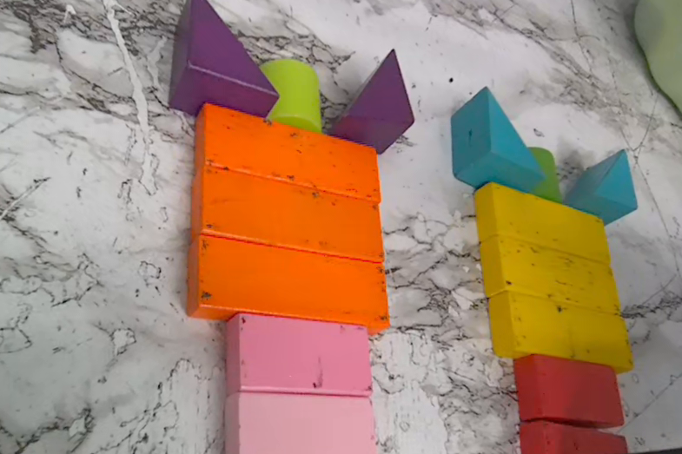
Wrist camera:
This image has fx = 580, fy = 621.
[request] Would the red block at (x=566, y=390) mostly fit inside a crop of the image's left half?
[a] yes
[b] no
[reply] b
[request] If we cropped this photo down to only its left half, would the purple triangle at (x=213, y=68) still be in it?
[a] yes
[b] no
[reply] a
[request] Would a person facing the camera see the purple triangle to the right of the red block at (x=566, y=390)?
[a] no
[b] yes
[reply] b
